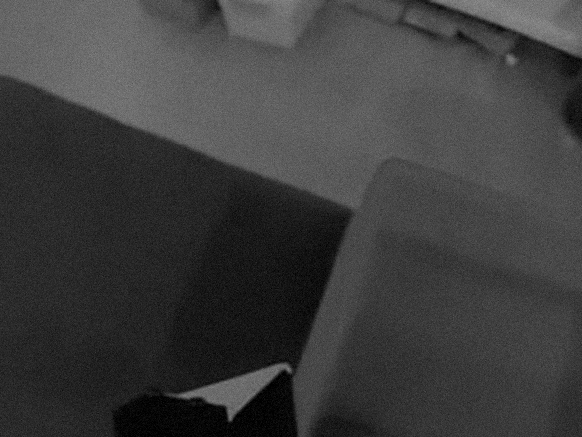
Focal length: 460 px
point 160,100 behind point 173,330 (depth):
1044 millimeters
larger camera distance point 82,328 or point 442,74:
point 442,74
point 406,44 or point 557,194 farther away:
point 406,44
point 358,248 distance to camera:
198 millimeters
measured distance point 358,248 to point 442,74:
1213 millimeters
